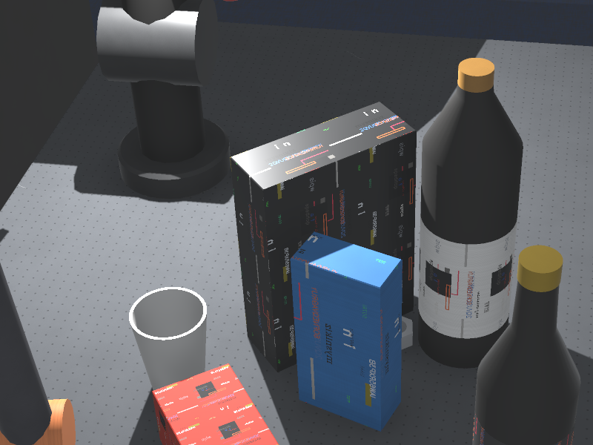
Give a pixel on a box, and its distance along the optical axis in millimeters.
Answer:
(348,328), 1050 millimeters

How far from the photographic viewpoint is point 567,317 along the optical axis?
3.994 ft

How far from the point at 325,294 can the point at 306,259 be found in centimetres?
3.5

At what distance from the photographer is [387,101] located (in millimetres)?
1549

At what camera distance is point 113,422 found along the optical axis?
1.134 meters

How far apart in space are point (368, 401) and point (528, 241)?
0.323m

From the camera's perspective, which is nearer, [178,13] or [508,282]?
[508,282]

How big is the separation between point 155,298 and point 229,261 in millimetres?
186

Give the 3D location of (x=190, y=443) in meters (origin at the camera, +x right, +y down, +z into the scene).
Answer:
(-0.090, 0.187, 1.022)

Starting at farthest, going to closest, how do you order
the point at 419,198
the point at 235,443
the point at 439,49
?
the point at 439,49 → the point at 419,198 → the point at 235,443

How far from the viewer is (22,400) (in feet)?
3.041

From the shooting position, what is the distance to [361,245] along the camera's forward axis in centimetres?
114.1

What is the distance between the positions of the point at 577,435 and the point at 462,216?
0.231 metres

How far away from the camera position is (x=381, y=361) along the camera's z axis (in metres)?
1.055

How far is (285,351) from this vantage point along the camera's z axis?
3.822ft

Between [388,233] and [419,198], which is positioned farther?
[419,198]

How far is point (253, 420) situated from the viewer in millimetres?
1039

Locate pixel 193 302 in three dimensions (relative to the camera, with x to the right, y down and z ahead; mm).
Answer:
(-96, 75, 1134)
